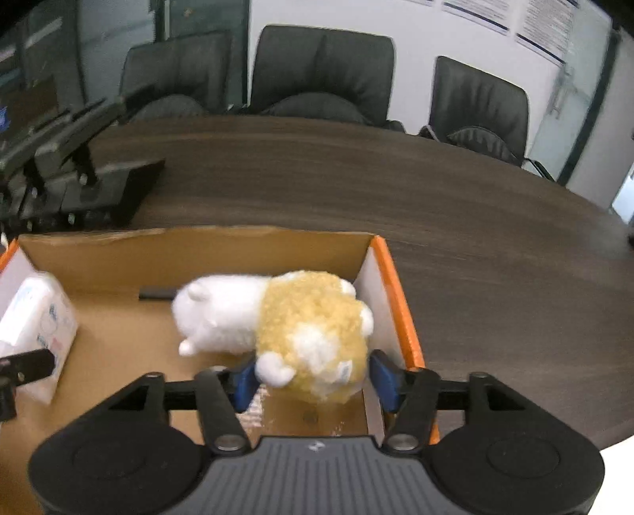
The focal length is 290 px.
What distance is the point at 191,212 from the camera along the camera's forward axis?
29.2cm

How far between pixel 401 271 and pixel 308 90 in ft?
2.79

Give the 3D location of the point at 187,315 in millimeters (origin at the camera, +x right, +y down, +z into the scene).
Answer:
(-80, 18, 168)

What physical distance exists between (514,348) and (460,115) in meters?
1.06

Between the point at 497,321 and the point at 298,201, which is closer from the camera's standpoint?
the point at 497,321

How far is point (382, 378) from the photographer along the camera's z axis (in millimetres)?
106

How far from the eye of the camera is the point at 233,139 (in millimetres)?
416

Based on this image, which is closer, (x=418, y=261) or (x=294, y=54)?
(x=418, y=261)

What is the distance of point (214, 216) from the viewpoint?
0.29 m

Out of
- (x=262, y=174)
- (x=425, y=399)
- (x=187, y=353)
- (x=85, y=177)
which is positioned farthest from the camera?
(x=262, y=174)

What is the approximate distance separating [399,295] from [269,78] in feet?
3.13

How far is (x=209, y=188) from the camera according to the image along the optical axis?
0.32 meters

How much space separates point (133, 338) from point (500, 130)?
133.4 cm

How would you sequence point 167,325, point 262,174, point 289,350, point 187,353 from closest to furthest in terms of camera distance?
1. point 289,350
2. point 187,353
3. point 167,325
4. point 262,174

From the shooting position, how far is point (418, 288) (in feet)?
0.83

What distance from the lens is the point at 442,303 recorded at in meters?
0.24

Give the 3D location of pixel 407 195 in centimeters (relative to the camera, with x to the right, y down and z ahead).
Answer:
(11.3, -11.5, 35.0)

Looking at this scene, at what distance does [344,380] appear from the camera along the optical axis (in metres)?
0.11

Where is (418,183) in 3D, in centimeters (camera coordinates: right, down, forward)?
(13.8, -14.1, 37.3)

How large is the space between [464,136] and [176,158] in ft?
3.45

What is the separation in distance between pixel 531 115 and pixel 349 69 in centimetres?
216.0

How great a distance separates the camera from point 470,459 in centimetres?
4.7
